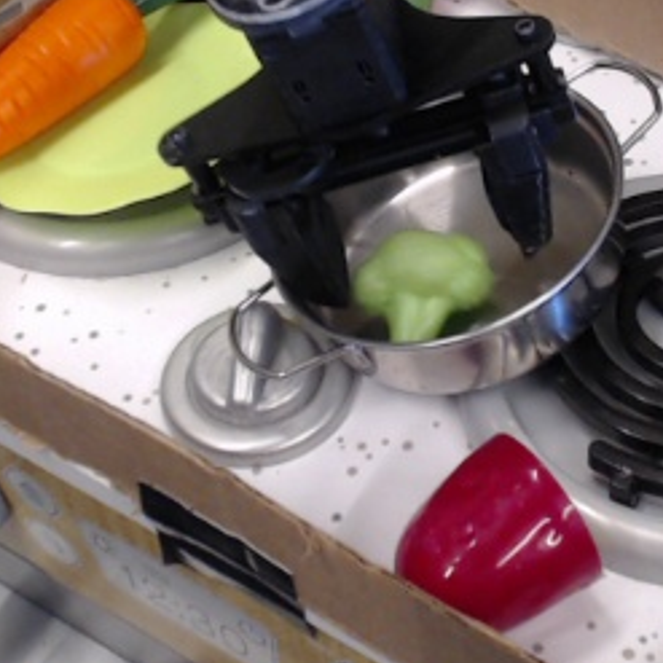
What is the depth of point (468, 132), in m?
0.403
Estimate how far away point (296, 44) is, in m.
0.368
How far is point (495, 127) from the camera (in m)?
0.394
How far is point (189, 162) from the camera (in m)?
0.400
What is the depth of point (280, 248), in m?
0.415
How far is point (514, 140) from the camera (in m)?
0.393
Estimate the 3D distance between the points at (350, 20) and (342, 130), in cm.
3.4
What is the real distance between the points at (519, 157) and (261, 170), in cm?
6.5
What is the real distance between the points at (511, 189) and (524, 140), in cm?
1.7
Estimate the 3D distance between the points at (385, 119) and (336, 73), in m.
0.018
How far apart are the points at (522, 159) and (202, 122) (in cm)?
8.0
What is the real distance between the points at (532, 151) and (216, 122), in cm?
7.8
